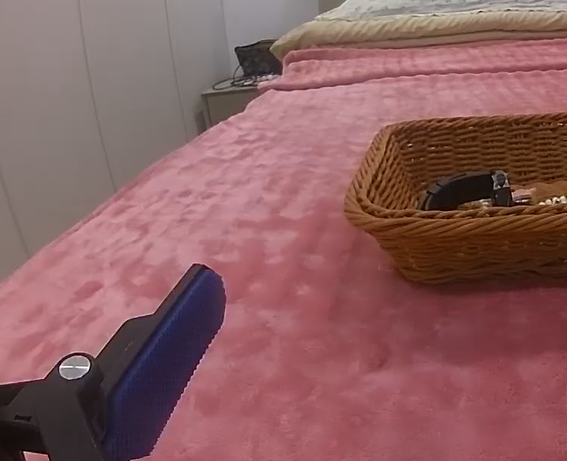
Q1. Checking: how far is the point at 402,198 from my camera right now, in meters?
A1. 0.337 m

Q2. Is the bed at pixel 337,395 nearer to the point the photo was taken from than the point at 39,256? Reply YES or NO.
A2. YES

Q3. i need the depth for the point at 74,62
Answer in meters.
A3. 1.211 m

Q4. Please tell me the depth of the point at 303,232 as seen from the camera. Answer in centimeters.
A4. 37.2 cm

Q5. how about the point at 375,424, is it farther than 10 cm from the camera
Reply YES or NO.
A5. YES

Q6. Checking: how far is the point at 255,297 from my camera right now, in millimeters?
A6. 303 mm

